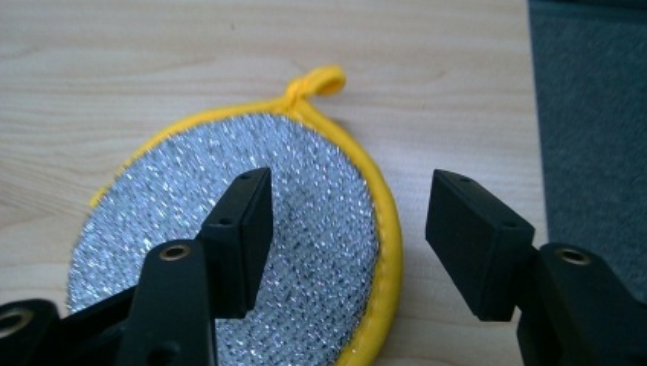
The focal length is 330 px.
Tell me the distance from the viewpoint to point x=525, y=29. A rough figure will do.
=> 167 mm
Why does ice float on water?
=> Ice is less dense than liquid water because water expands when it freezes.
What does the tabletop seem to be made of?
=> It looks like pale wood or a wood-effect laminate.
Please report the distance between the lens and point x=499, y=234. A rough figure will do.
=> 70 mm
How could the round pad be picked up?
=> Pinch its rim or its small loop.
How far away does point x=403, y=334 sit from the point where this was shot? A rough figure will do.
=> 120 mm
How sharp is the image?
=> Fairly clear, but slightly soft and grainy.
I'd like to know which is nearer the camera: point x=447, y=240 or the table seen at x=115, y=69.
=> point x=447, y=240
